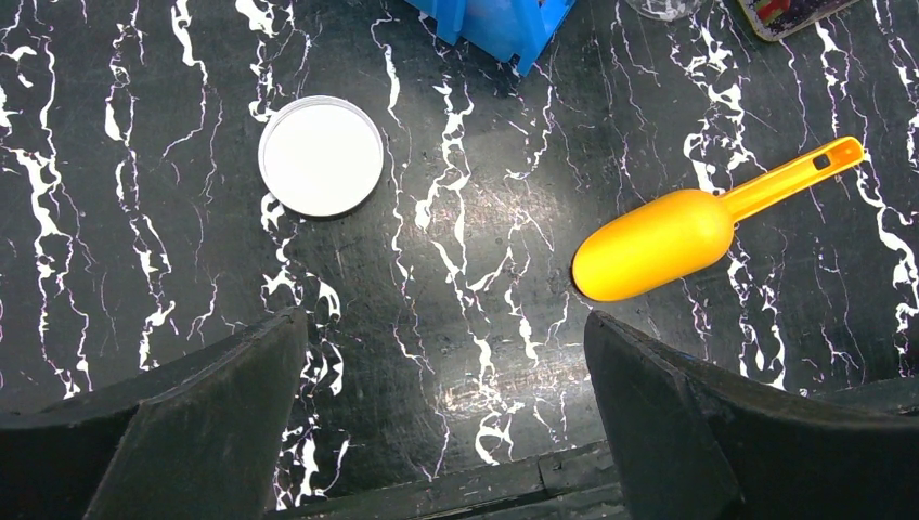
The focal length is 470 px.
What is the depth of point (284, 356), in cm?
13.1
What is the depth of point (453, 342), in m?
0.334
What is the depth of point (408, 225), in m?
0.337
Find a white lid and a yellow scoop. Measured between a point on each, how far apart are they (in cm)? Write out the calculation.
White lid: pixel (321, 157), depth ≈ 33.0 cm
Yellow scoop: pixel (672, 232), depth ≈ 31.5 cm
Offset across the image ≈ 24.7 cm
Depth offset = 33.0 − 31.5 = 1.5 cm
Straight-line distance = √(offset across the image² + depth offset²) = √(24.7² + 1.5²) = 24.7 cm
